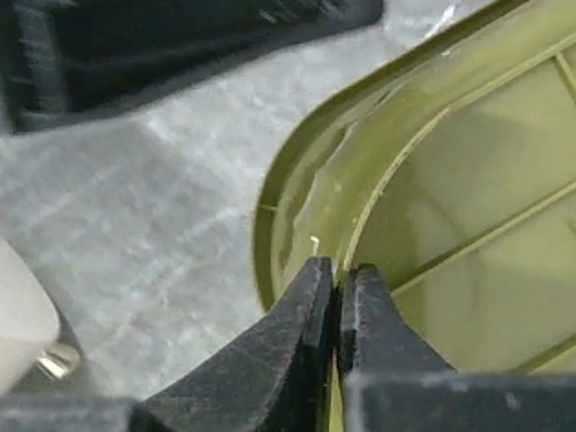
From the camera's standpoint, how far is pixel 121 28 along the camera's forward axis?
13.1 centimetres

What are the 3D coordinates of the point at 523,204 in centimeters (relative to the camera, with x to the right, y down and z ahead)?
(5.4, -0.3, 16.0)

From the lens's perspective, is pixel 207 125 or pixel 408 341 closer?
pixel 408 341

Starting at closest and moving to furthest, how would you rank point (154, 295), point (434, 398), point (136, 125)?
point (434, 398) < point (154, 295) < point (136, 125)

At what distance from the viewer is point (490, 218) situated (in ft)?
0.53

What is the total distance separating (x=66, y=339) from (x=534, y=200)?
1.459ft

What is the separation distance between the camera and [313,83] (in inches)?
21.03

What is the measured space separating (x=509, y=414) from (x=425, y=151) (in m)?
0.13

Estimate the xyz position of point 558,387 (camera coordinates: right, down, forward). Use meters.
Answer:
(0.013, 0.008, 0.034)

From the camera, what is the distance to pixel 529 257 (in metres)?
0.16

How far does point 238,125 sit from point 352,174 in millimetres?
407

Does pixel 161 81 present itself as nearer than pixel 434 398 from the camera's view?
No

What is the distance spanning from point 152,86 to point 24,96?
0.078 feet

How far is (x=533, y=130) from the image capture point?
15.8 centimetres

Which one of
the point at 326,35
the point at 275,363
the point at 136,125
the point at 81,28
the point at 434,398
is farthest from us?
the point at 136,125

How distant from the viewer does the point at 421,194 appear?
0.527 ft

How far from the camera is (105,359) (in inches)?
20.47

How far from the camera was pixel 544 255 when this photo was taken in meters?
0.16

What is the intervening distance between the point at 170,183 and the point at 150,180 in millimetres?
19

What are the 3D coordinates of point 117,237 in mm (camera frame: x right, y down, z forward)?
(-125, 15, 555)

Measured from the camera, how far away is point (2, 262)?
52.6 cm

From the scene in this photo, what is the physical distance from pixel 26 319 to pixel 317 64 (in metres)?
0.27
